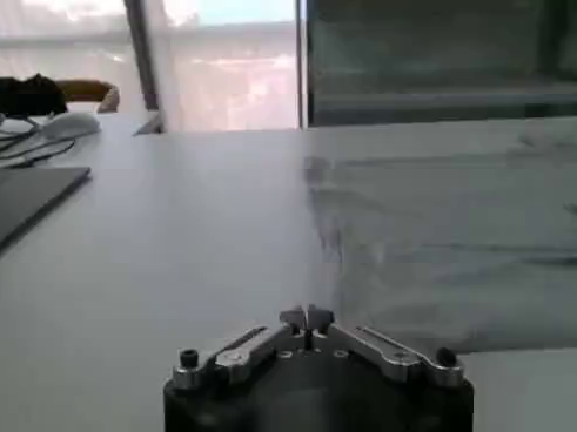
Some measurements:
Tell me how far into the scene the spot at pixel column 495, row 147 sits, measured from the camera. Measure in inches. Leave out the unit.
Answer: 22.8
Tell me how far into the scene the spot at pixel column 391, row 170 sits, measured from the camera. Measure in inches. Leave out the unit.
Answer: 20.2
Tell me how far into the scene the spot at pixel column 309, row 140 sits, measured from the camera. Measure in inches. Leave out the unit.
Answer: 25.3
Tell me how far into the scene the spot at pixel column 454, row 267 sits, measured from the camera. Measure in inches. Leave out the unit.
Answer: 12.5
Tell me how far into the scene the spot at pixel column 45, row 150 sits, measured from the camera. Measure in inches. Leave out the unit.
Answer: 25.5
